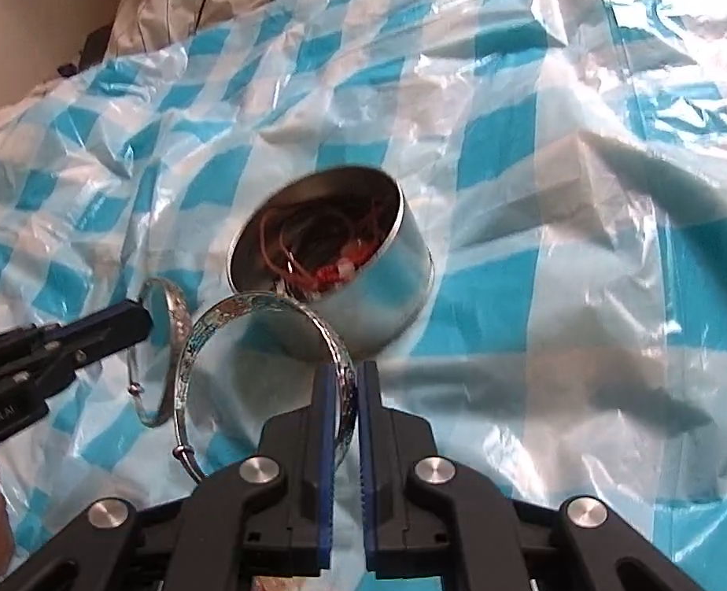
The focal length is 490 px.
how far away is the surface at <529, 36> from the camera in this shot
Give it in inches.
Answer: 12.0 in
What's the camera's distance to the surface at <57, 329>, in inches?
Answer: 7.8 in
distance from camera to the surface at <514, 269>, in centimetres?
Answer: 21.3 cm
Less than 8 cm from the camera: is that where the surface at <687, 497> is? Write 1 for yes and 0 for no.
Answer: 0
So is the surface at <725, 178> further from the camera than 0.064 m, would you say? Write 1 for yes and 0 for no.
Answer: 1
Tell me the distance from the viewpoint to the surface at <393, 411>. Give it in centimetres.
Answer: 10.1 cm
